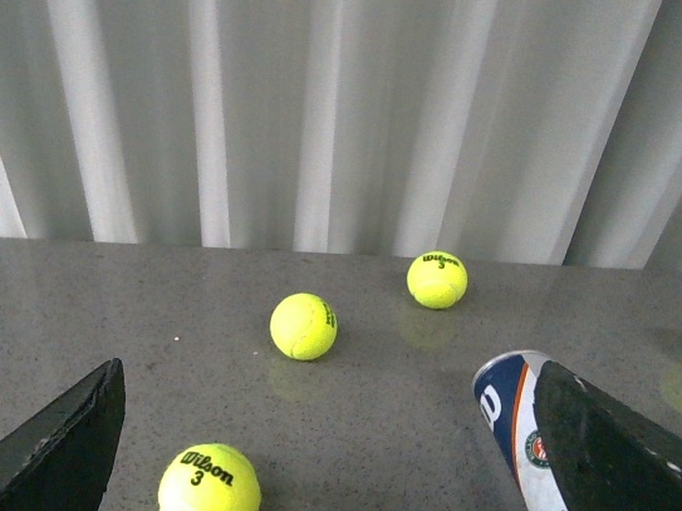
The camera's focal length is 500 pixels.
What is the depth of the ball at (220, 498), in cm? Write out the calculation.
True size ~ 6.9 cm
Opposite edges: (157, 498), (261, 498)
Size in pixels = 261 - 157 = 104 px
Distance = focal length * true size / size in pixels = 500 * 6.9 / 104 = 33.2 cm
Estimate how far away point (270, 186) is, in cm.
68.5
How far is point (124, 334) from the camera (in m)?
0.534
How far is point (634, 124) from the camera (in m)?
0.621
